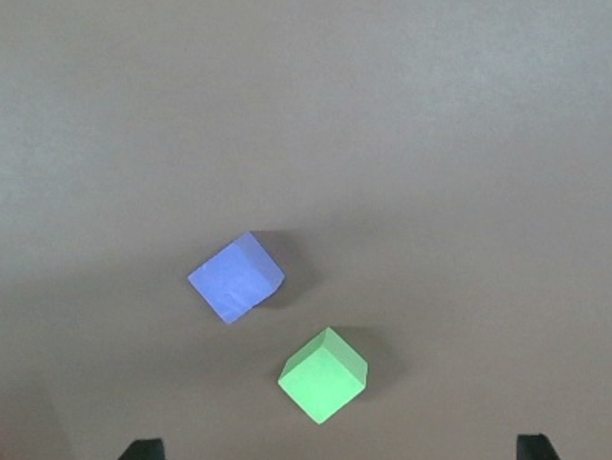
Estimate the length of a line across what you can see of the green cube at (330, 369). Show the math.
Physical size: about 7.5 cm
Opposite edges: (296, 404), (351, 348)
Size in pixels = sqrt((351 - 296)^2 + (404 - 348)^2) = 78 px
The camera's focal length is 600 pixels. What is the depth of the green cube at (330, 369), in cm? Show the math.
Distance from the camera = focal length * physical size / size in pixels = 600 * 7.5 / 78 = 57.7 cm
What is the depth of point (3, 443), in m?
0.656
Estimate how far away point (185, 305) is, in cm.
62.1
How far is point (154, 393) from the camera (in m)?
0.639
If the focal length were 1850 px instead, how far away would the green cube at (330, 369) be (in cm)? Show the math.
Distance from the camera = focal length * physical size / size in pixels = 1850 * 7.5 / 78 = 177.9 cm
